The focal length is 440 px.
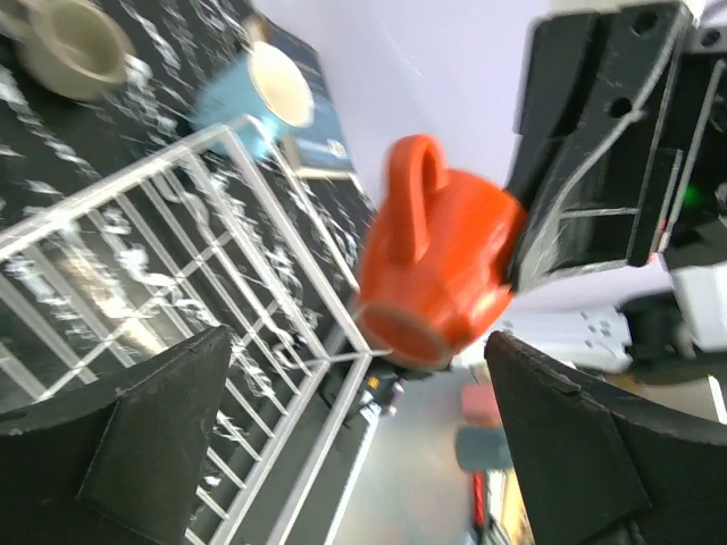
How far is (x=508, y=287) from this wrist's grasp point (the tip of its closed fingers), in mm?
53

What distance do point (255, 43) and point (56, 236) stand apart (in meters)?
0.385

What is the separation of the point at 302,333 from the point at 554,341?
28.7cm

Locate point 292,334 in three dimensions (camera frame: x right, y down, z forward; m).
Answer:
(-0.087, 0.069, 0.529)

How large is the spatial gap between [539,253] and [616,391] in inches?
2.68

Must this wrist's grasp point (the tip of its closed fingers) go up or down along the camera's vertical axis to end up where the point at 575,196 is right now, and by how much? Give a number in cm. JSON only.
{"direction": "up", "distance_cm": 4.9}

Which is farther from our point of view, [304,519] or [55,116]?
[304,519]

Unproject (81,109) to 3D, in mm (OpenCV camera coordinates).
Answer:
(-245, -145, 378)

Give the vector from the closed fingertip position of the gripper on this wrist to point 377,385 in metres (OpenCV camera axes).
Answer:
(0.020, 0.139, 0.495)

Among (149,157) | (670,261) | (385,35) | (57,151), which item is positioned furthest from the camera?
(385,35)

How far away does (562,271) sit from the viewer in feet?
0.549

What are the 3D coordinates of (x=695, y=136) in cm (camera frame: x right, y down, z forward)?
(13.1, -5.5, 17.3)

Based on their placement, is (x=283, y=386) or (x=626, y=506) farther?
(x=283, y=386)

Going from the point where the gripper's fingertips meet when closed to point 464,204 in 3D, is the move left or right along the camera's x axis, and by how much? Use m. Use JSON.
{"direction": "right", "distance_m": 0.035}

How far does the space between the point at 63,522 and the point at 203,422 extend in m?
0.053

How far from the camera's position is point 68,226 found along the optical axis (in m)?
0.348

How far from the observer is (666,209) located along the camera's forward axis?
7.20 inches

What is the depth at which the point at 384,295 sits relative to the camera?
14.5cm

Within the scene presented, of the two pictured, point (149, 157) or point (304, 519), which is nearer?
point (149, 157)

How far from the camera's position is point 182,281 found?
1.384 ft

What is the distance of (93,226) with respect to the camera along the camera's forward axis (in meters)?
0.365

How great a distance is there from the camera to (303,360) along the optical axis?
0.533 m

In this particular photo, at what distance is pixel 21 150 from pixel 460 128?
22.70 inches

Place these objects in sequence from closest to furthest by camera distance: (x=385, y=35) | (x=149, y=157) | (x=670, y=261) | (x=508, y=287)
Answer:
(x=508, y=287) → (x=670, y=261) → (x=149, y=157) → (x=385, y=35)

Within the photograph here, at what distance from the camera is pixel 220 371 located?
0.137 m

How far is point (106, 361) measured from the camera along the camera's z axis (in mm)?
348

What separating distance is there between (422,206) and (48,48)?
1.111 ft
